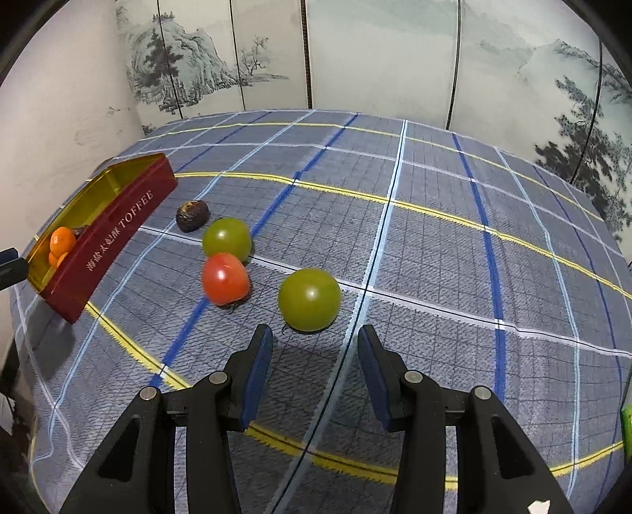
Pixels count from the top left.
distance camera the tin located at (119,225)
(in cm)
20.1 centimetres
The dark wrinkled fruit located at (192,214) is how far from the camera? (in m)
0.208 metres
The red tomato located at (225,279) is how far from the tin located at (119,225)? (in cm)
17.8 centimetres
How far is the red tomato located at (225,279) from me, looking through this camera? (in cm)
14.3 centimetres
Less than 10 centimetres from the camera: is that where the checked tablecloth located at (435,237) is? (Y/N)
N
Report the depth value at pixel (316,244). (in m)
0.195 metres
